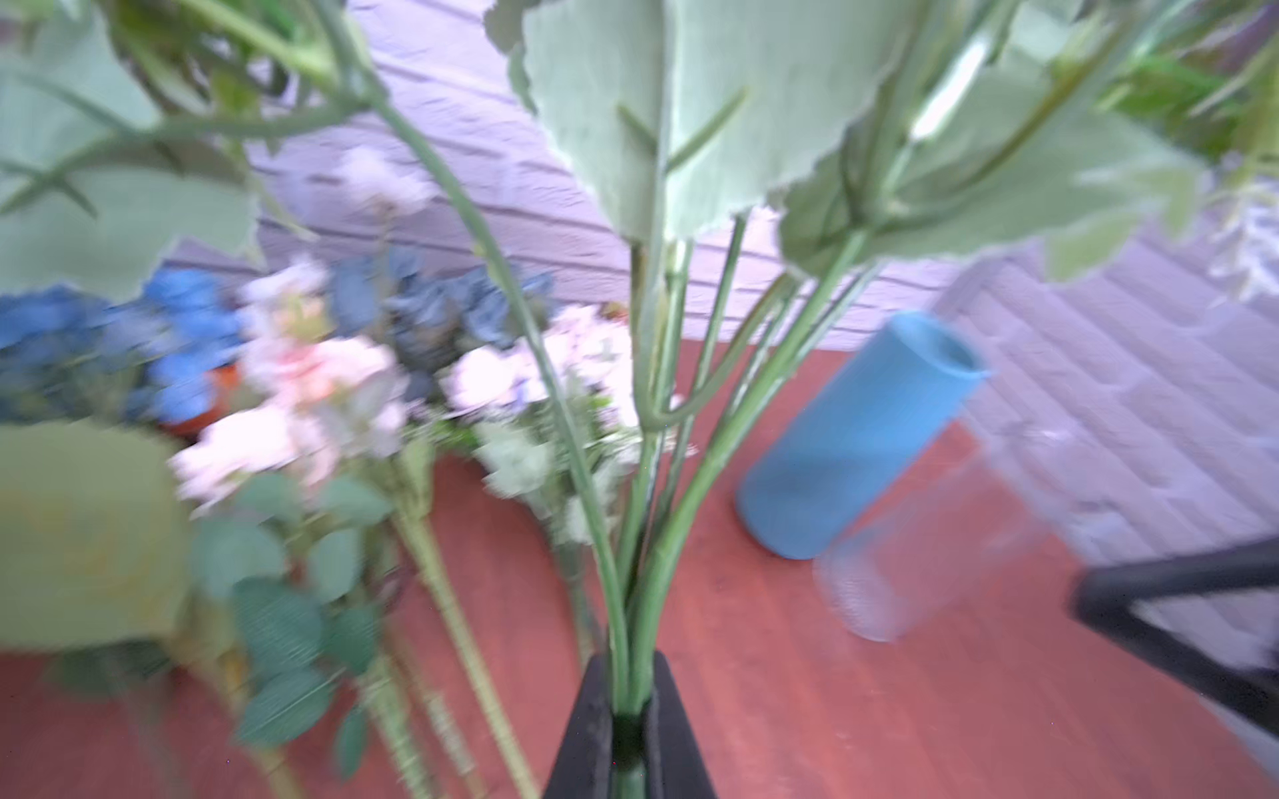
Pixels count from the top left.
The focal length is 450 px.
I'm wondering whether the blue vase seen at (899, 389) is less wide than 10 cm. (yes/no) Yes
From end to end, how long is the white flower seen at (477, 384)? 5.2 cm
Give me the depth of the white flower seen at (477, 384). 30.1 cm
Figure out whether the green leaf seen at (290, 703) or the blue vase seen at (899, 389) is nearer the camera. The green leaf
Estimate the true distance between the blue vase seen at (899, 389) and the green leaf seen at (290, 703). 39.8 cm
